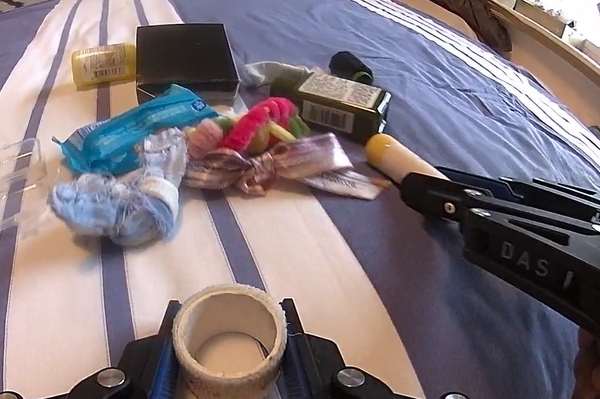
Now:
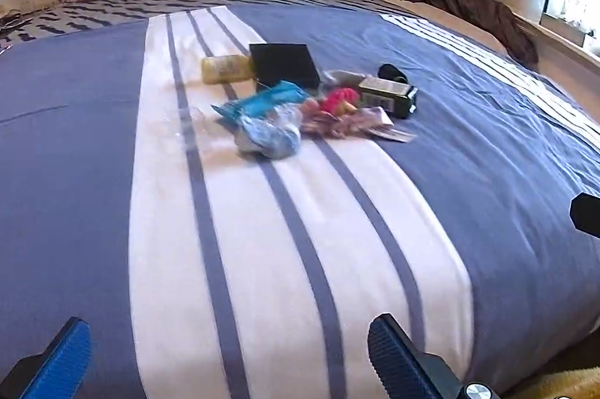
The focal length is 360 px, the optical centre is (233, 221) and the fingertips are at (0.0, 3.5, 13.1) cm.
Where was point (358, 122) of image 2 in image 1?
[289, 168]
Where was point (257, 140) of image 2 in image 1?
[91, 225]
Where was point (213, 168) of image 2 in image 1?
[29, 271]
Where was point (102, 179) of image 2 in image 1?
out of view
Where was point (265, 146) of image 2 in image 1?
[109, 230]
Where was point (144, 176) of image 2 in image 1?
out of view
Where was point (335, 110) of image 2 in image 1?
[250, 144]
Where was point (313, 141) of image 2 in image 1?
[208, 204]
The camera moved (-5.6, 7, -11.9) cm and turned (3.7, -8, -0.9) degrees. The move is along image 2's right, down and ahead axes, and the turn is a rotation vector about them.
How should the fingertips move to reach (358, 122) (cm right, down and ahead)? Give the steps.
Same point in image 1: (289, 168)
Lens distortion: too large to triangulate
Depth by eye ≈ 28.6 cm
Right of the camera ≈ 10.7 cm
Down from the camera ≈ -8.5 cm
From the fingertips = (right, down, depth) - fingertips = (10.7, -8.5, 28.6) - (0.0, 3.5, 13.1) = (10.7, -12.0, 15.5) cm
Would the fingertips close on that exact spot? no
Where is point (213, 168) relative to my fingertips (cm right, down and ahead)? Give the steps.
Same point in image 1: (29, 271)
Lens distortion: too large to triangulate
Depth by eye ≈ 26.7 cm
Right of the camera = (x - centre x) · depth / focal length = (213 - 233) · 26.7 / 360 = -1.5 cm
Down from the camera = (y - centre y) · depth / focal length = (168 - 221) · 26.7 / 360 = -3.9 cm
From the fingertips = (right, down, depth) - fingertips = (-1.5, -3.9, 26.7) - (0.0, 3.5, 13.1) = (-1.5, -7.4, 13.6) cm
Would the fingertips close on that exact spot? no
